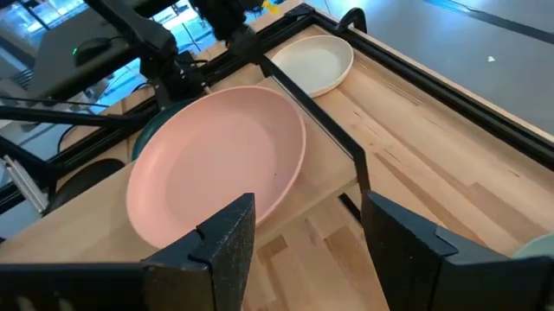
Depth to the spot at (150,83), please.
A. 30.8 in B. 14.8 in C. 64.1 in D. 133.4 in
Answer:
A.
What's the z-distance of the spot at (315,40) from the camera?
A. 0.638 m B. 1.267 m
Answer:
A.
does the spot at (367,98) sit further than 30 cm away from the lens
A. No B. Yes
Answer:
B.
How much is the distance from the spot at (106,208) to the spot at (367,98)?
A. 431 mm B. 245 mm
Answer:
A.
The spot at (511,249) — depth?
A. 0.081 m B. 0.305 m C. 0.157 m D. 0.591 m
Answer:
B.
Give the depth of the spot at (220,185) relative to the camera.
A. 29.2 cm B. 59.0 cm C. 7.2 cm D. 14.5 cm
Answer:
A.
